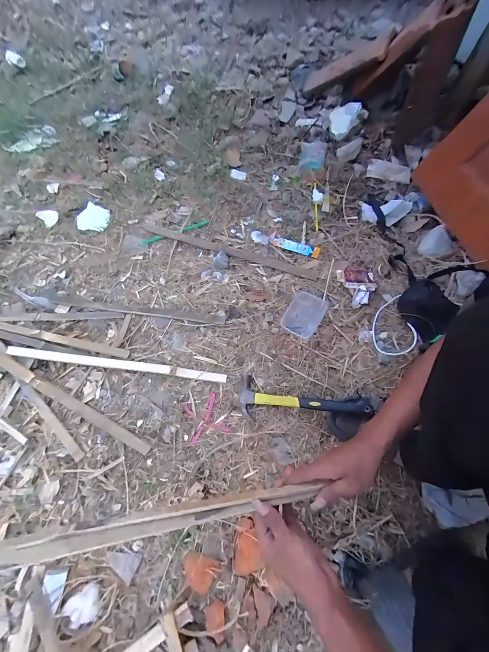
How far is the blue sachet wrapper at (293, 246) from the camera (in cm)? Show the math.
Edges: (270, 241), (320, 253)
True size ≈ 14.9 cm
Size in the image = √((320 − 270)² + (253 − 241)²) = 51 px
Focal length ≈ 250 px
Distance = focal length × true size ÷ size in the image = 250 × 14.9 ÷ 51 = 73.0 cm
